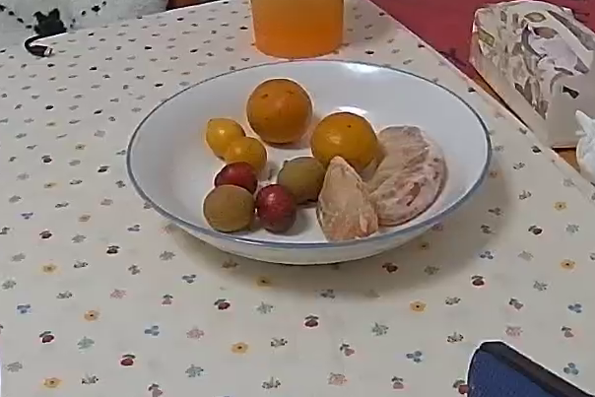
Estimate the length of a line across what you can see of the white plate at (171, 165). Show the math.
Real span ≈ 20.0 cm
Edge pixels: (127, 162), (489, 162)
Apparent span = 489 - 127 = 362 px
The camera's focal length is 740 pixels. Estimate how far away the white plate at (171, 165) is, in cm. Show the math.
Depth = focal length × real span / apparent span = 740 × 20.0 / 362 = 40.9 cm
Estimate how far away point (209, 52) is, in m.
0.624
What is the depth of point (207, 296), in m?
0.366
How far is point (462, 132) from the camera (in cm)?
41.9
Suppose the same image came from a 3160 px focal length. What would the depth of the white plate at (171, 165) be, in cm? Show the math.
Depth = focal length × real span / apparent span = 3160 × 20.0 / 362 = 174.6 cm
